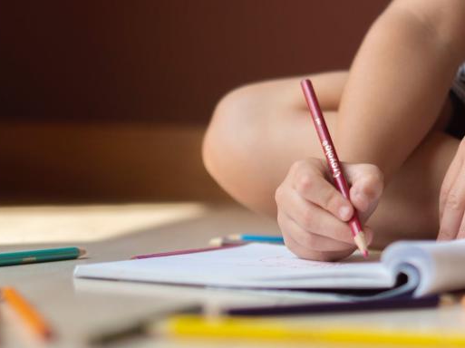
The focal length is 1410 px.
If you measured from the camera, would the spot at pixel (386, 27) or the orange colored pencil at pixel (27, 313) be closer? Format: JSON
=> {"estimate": "orange colored pencil at pixel (27, 313)"}
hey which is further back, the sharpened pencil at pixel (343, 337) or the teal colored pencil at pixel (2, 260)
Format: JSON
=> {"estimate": "teal colored pencil"}
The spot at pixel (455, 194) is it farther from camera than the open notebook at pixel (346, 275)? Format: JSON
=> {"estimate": true}
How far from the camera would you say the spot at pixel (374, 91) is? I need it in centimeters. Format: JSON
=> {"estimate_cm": 97.1}
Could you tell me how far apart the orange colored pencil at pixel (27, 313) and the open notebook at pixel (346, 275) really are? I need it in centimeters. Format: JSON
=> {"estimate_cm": 17.8}
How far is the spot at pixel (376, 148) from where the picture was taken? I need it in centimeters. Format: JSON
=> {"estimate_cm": 96.2}
